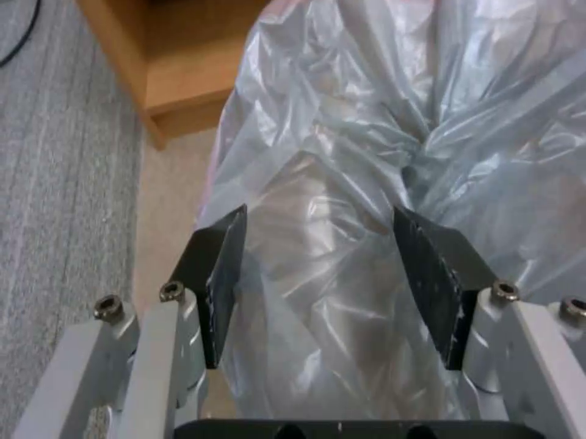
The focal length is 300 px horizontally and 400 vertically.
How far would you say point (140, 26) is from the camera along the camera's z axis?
46.1 centimetres

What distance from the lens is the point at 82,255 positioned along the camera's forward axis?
43.4cm

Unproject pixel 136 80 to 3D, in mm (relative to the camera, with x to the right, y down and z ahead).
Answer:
(-220, -146, 418)

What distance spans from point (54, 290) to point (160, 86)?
0.871ft

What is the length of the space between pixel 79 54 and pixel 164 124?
291 millimetres

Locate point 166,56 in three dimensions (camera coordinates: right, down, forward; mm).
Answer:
(-199, -193, 469)

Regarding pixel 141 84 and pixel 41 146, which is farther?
pixel 41 146

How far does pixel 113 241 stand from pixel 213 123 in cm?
20.4

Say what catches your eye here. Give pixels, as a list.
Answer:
- garbage bag (342,152)

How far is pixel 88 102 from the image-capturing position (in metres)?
0.542

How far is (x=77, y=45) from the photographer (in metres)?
0.603

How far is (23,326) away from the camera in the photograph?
40.1 centimetres

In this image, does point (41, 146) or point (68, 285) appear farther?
point (41, 146)

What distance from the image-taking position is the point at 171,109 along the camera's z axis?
1.449 ft

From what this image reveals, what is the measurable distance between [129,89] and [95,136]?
160mm

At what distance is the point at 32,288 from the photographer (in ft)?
1.377

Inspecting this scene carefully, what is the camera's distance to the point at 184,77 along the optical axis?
0.451 metres
